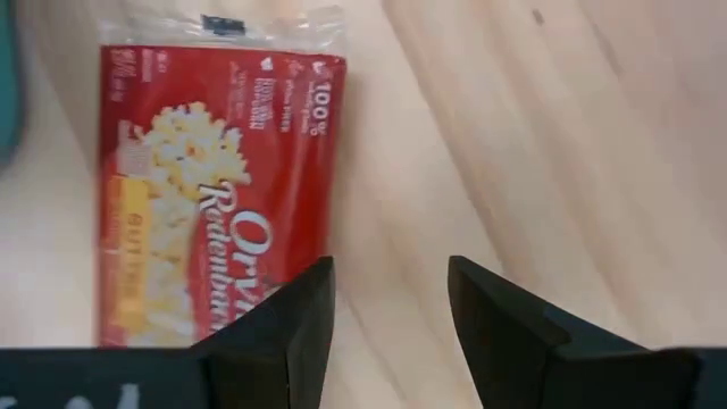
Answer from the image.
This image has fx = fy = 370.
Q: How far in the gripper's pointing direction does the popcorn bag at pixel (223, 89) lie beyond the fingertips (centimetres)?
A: 3
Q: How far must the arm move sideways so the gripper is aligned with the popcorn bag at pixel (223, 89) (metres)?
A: left 0.06
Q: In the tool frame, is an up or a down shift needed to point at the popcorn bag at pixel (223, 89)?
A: up
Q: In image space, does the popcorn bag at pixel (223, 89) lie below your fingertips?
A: no
